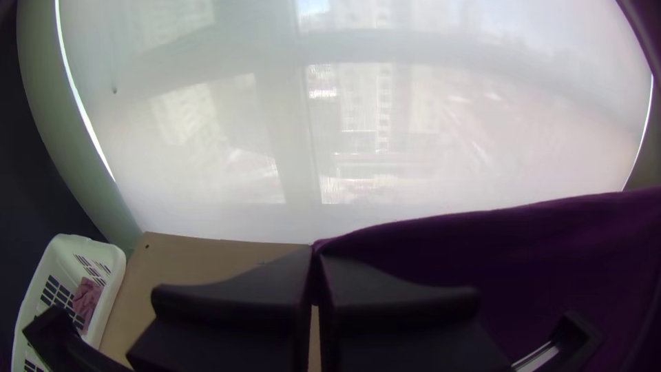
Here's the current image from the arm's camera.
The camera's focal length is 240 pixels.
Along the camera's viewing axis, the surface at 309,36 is 29.2 centimeters out.
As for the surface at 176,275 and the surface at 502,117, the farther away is the surface at 502,117.
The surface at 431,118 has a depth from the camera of 34.9 centimeters.
